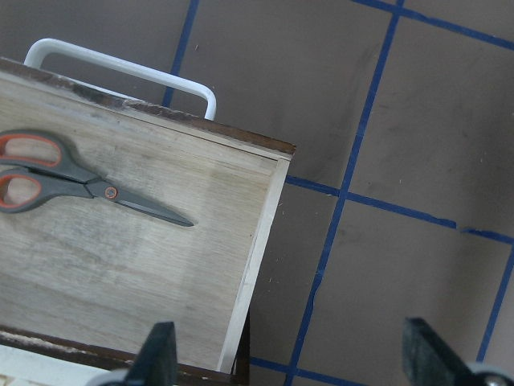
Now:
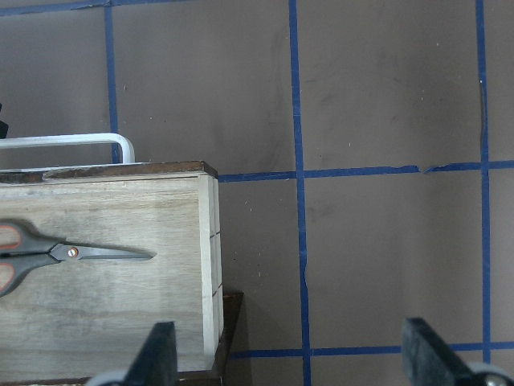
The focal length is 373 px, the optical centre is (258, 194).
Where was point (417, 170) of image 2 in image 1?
[454, 226]
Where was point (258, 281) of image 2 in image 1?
[267, 284]
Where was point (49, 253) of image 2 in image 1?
[85, 185]
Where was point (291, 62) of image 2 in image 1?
[373, 83]
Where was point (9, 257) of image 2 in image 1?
[39, 174]
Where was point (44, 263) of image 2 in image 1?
[76, 193]
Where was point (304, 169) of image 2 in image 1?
[349, 190]
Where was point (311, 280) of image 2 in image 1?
[319, 300]
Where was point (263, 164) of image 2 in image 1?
[312, 170]
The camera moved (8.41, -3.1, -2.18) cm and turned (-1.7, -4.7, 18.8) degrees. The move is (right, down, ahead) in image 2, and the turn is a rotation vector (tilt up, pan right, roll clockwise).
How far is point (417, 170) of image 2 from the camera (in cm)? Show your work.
In image 1: (454, 226)
Lens distortion: small
Without the rotation = (454, 226) rotated by (1.7, 4.7, -18.8) degrees = (493, 143)
Disparity in x = 493 - 417 = 76 px
Pixels from centre = 493 - 258 = 235 px
Depth = (focal length * move right - pixels from centre * move ahead) / disparity = (373 * 8.41 - 235 * (-2.18)) / 76 = (3136.93 - (-512.3)) / 76 = 3649.23 / 76 = 48.0 cm
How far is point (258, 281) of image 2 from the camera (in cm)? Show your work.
In image 1: (267, 284)
Lens distortion: small
Without the rotation = (267, 284) rotated by (1.7, 4.7, -18.8) degrees = (324, 261)
Disparity in x = 324 - 258 = 66 px
Pixels from centre = 324 - 258 = 66 px
Depth = (focal length * move right - pixels from centre * move ahead) / disparity = (373 * 8.41 - 66 * (-2.18)) / 66 = (3136.93 - (-143.88)) / 66 = 3280.81 / 66 = 49.7 cm
